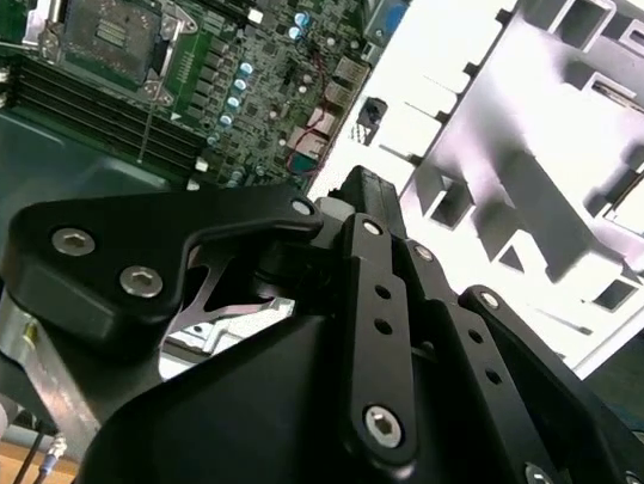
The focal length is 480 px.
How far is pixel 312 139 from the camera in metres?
0.319

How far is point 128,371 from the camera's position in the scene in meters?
0.076

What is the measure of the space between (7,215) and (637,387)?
2.004 metres

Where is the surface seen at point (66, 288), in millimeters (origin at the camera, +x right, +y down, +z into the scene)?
(-38, 7, 71)

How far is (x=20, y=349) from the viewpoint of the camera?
0.081 metres

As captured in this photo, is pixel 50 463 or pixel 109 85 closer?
pixel 109 85

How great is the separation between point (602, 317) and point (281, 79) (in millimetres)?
380

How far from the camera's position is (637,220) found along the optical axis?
37.2 centimetres

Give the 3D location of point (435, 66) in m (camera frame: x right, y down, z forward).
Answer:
(0.082, -0.127, 0.335)

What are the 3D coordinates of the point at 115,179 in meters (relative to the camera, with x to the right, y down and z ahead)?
(-0.155, -0.047, 0.356)

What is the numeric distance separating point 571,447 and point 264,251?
75 millimetres

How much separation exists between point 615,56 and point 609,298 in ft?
0.655

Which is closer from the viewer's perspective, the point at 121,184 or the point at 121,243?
the point at 121,243

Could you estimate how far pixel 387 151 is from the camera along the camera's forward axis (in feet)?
1.228

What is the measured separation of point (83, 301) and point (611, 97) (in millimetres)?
360

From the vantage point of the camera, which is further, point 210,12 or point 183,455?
point 210,12

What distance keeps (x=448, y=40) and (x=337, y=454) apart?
324 mm

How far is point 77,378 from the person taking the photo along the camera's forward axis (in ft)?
0.233

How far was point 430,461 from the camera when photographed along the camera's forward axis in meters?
0.074

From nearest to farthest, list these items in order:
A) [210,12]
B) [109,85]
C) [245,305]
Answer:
[245,305] → [210,12] → [109,85]

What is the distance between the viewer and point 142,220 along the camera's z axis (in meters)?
0.089

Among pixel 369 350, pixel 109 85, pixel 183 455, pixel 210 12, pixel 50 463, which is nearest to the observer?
pixel 183 455

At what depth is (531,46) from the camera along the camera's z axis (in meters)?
0.319
